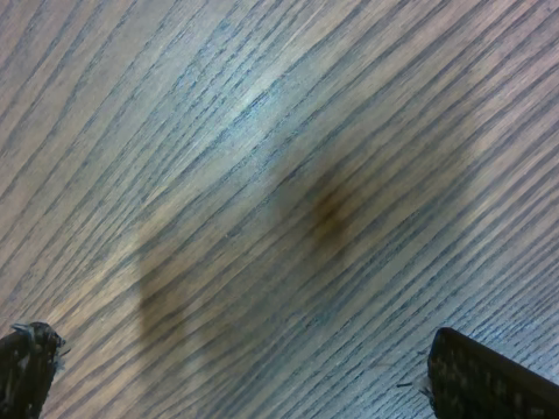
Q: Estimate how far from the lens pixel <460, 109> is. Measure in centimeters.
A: 13.1 cm
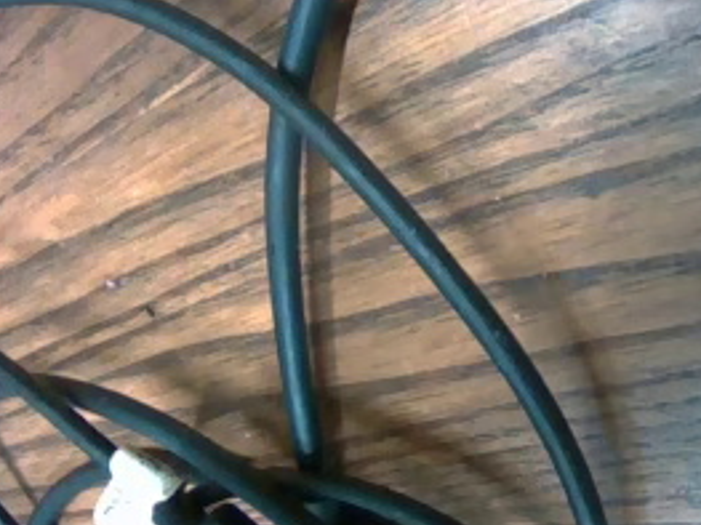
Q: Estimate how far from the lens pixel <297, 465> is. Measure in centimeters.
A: 12.2 cm
